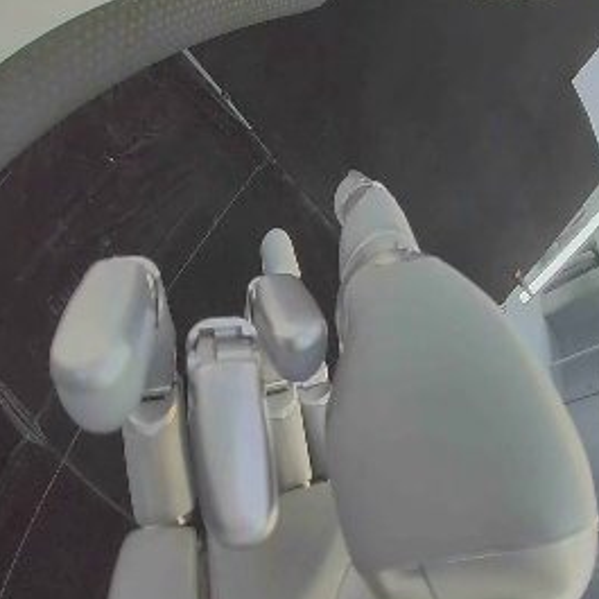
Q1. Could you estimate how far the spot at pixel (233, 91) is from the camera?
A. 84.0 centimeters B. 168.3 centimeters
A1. A

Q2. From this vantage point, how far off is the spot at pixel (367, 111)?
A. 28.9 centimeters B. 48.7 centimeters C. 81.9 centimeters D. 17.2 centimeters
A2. C

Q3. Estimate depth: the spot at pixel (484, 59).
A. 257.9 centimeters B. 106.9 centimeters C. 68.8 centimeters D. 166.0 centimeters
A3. C

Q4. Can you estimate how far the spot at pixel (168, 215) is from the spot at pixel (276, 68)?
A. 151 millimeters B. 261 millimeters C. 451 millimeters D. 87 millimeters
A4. C

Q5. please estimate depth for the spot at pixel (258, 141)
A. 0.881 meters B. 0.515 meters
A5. A

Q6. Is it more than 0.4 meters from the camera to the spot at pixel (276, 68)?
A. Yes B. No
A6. A

